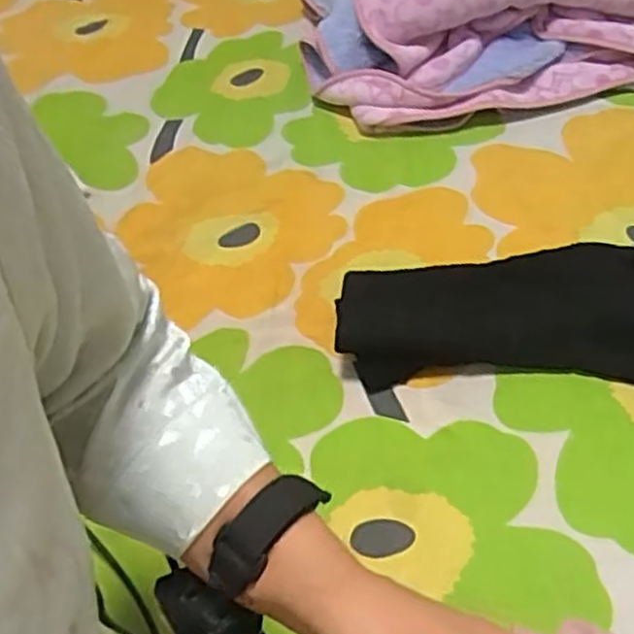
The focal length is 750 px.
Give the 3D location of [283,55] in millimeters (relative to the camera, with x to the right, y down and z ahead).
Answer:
(-53, -412, 1171)

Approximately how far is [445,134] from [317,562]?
749mm

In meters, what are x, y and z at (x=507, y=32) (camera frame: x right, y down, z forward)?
(0.269, -0.403, 1.017)

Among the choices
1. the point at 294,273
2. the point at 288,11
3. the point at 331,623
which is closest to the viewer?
the point at 331,623

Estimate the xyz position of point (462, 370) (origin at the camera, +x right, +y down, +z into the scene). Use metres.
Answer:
(0.144, 0.052, 0.738)

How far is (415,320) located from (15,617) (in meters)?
0.547

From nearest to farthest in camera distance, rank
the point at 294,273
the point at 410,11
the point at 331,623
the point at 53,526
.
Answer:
the point at 53,526, the point at 331,623, the point at 294,273, the point at 410,11

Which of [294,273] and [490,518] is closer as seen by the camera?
[490,518]

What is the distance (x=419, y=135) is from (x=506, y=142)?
0.115 meters

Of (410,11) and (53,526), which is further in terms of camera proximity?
(410,11)

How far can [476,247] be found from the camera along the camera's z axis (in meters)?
0.843

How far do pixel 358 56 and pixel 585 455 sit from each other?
0.624m

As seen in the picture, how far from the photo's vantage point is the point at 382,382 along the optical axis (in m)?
0.736

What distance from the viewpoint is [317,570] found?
344 millimetres

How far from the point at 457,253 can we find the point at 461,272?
5.8 centimetres

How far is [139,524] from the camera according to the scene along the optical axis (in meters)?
0.380

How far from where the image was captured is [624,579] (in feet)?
1.921

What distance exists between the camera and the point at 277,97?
3.600ft

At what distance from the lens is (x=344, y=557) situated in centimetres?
35.5

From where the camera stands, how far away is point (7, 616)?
248 mm

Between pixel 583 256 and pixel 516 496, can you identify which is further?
pixel 583 256

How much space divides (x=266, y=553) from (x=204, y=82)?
93.7cm

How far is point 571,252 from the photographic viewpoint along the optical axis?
79.3 centimetres
